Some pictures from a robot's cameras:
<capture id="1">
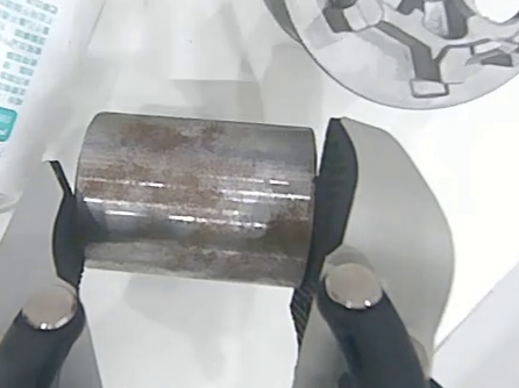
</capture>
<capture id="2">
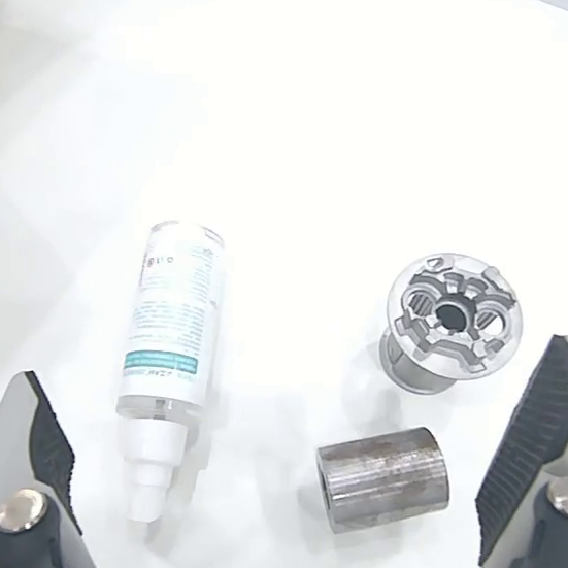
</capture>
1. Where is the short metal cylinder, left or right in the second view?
Right.
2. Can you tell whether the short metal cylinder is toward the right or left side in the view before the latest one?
Left.
